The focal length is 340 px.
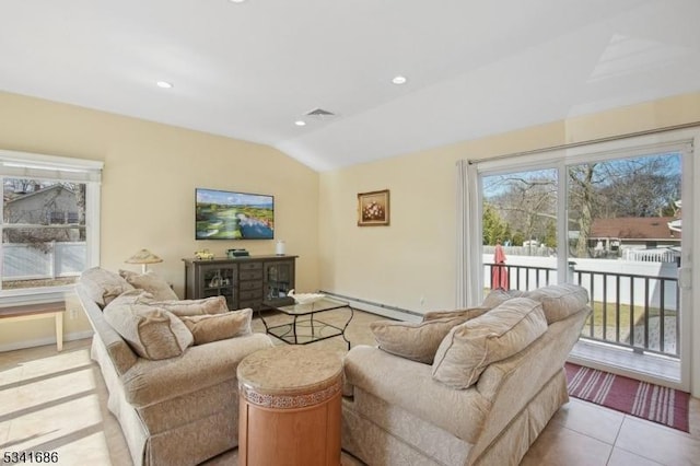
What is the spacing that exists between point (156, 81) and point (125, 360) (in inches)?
113

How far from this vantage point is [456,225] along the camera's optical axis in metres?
4.31

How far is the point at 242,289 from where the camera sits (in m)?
5.04

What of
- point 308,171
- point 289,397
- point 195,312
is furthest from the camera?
point 308,171

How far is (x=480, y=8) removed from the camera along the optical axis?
2271 mm

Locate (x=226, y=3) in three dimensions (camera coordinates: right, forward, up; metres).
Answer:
(-0.82, 2.25, 1.52)

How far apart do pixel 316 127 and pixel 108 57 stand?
101 inches

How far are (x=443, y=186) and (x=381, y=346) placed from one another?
10.2ft

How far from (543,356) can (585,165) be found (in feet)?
8.50

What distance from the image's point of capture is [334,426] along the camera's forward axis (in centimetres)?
164

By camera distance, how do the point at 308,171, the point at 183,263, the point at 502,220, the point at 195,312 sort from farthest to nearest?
the point at 308,171
the point at 183,263
the point at 502,220
the point at 195,312

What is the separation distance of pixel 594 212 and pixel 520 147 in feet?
3.39

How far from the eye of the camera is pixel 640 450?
2.11 meters

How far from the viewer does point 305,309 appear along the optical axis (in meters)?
3.53

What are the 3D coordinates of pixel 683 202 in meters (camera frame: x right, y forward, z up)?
(2.84, 2.90, 0.26)

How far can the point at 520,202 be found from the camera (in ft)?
13.2

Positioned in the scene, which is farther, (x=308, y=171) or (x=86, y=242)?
(x=308, y=171)

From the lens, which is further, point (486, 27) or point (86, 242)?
point (86, 242)

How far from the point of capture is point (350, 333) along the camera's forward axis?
4418 millimetres

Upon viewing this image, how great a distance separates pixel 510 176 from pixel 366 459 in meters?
3.49

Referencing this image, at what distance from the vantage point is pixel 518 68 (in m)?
3.03

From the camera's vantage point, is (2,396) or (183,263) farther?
(183,263)

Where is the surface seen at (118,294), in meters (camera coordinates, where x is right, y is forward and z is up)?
(-1.80, 2.65, -0.48)
